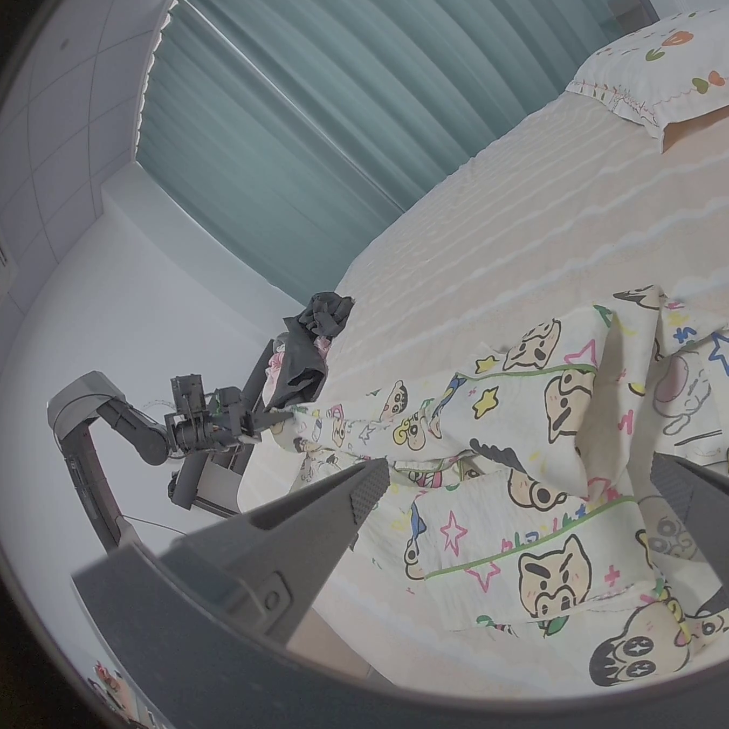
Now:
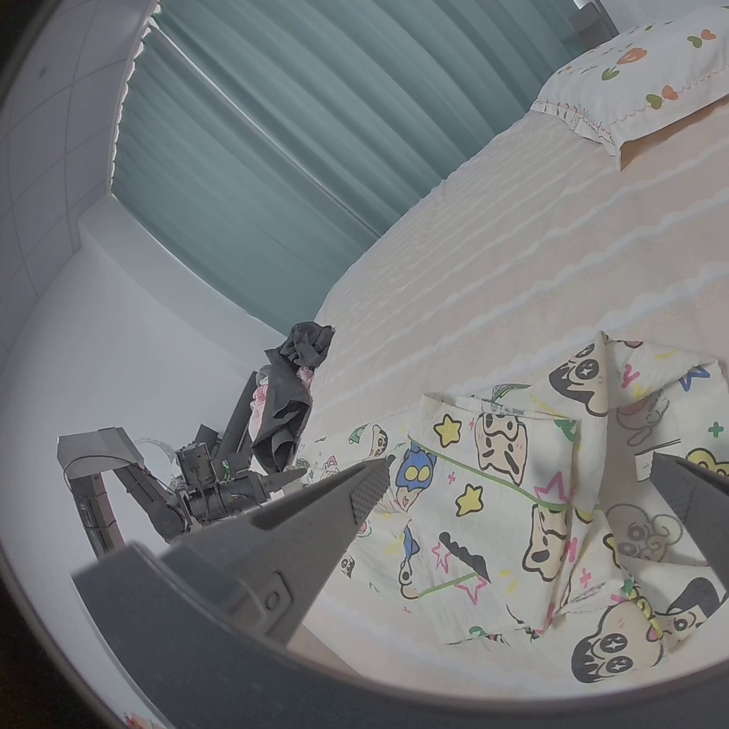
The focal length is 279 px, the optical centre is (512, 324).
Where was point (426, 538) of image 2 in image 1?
[435, 517]
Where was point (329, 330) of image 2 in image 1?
[349, 301]
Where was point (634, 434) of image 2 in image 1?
[672, 422]
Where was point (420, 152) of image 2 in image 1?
[450, 129]
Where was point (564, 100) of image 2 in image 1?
[602, 81]
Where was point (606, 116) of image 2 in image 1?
[650, 97]
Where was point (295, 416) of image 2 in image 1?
[310, 384]
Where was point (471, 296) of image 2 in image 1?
[499, 271]
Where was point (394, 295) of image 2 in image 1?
[418, 268]
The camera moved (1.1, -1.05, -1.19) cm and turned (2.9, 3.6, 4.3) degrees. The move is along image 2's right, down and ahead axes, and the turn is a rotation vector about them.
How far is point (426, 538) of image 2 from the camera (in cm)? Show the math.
In image 1: (435, 517)
Lens distortion: too large to triangulate
Estimated depth ≈ 16.4 cm
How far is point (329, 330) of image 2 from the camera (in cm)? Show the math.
In image 1: (349, 301)
Lens distortion: too large to triangulate
Estimated depth ≈ 80.5 cm
